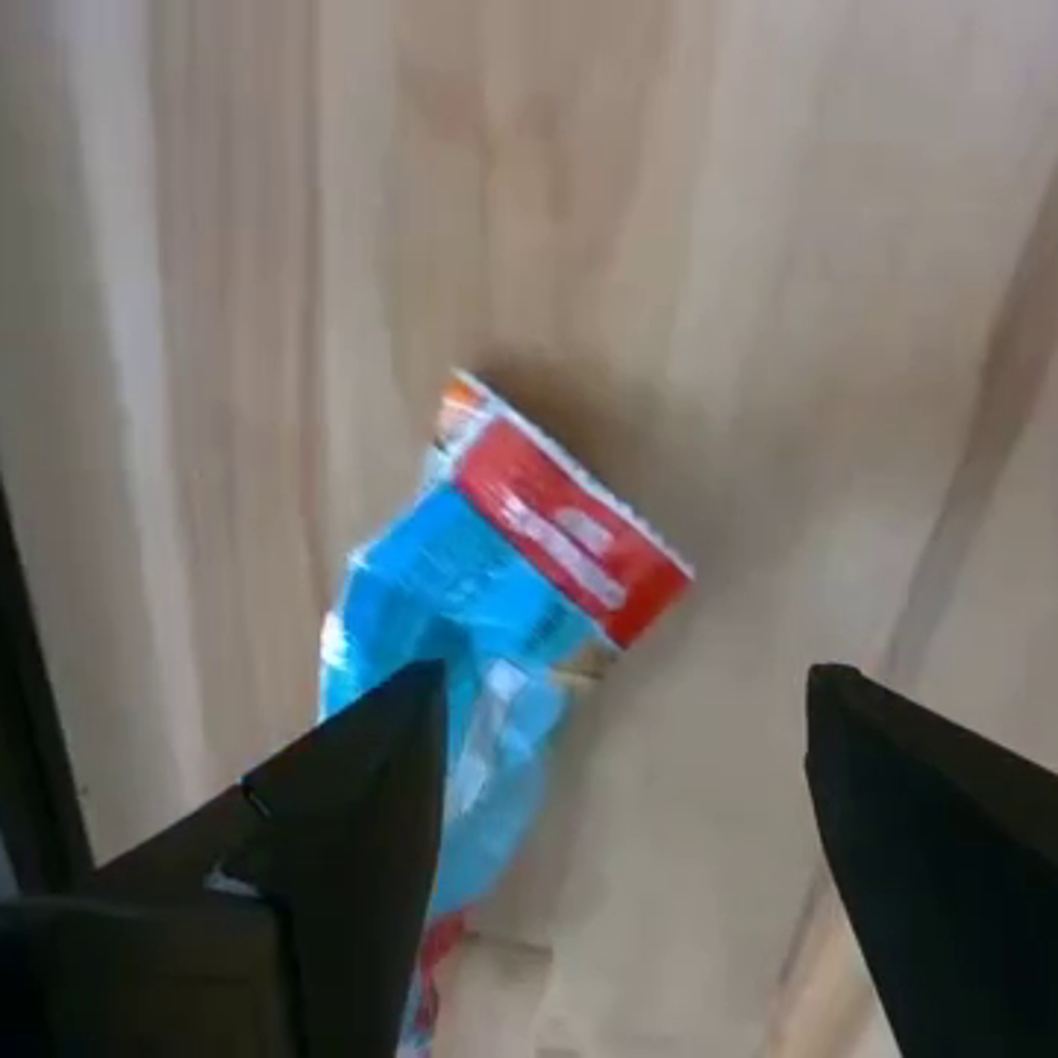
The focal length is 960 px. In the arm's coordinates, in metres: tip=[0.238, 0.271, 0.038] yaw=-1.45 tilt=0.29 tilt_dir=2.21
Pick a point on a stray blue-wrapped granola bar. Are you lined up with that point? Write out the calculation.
Stray blue-wrapped granola bar: at (486, 601)
Spot straight below the gripper: (636, 677)
Offset right in the image ≈ -0.018 m
Offset up in the image ≈ 0.007 m
Image right, in the arm's axes = (cos(yaw), sin(yaw)) = (cos(-1.45), sin(-1.45)) = (0.121, -0.993)
Image up, in the arm's axes = (-sin(yaw), cos(yaw)) = (0.993, 0.121)
Move = offset right × image right + offset up × image up = -0.018 × (0.121, -0.993) + 0.007 × (0.993, 0.121) = (0.005, 0.019) m
Target = tip + move = (0.238, 0.271) + (0.005, 0.019) = (0.243, 0.290) m
Length of the move = √(0.005² + 0.019²) = 0.01965 m
Lined up (within 0.02 m)? 0.01965 < 0.02, so yes
